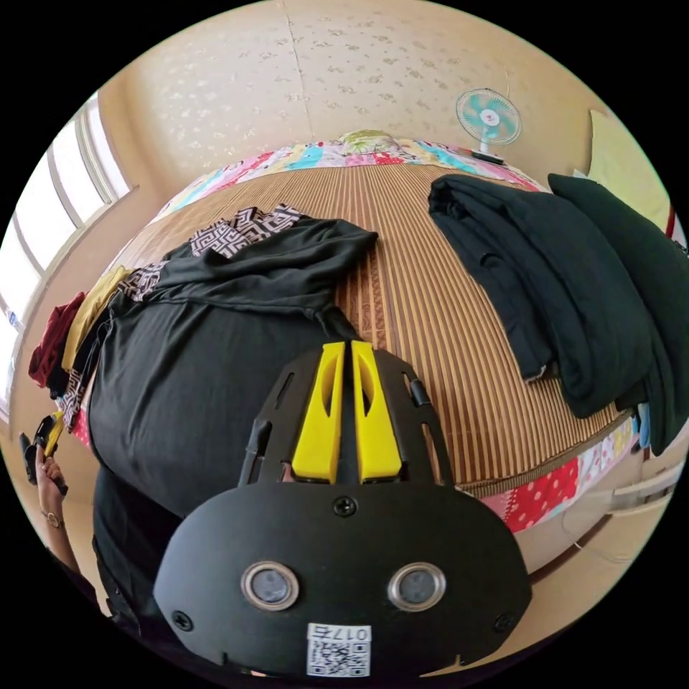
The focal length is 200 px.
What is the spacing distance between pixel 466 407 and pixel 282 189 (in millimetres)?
703

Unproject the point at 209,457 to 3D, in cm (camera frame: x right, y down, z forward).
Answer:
(-13.1, 10.5, 15.3)

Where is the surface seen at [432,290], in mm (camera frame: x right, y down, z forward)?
(111, -74, 229)

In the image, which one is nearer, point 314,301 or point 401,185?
point 314,301

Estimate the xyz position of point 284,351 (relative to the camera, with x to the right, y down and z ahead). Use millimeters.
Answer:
(-62, 2, 206)

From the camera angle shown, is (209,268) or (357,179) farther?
(357,179)

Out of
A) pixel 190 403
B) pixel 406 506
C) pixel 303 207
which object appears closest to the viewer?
pixel 406 506

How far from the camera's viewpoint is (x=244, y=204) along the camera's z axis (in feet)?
1.534

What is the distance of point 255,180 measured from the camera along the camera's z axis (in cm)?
61.0

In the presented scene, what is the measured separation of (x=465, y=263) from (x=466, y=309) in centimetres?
8.8

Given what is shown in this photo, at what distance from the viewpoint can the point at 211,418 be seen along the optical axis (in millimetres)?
173

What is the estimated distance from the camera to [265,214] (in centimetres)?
39.2

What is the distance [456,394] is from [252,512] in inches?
7.06

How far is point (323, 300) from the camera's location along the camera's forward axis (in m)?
0.207

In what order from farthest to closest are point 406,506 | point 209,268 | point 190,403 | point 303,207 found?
point 303,207 → point 209,268 → point 190,403 → point 406,506

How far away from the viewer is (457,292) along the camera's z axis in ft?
0.742

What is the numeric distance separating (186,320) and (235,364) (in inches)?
5.14

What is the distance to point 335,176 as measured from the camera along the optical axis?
1.691 ft

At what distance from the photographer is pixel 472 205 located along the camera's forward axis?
0.200 metres

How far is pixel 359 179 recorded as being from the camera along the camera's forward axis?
1.569ft

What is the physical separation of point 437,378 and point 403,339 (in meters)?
0.053

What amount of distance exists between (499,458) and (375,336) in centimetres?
17.0

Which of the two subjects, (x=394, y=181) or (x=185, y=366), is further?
(x=394, y=181)
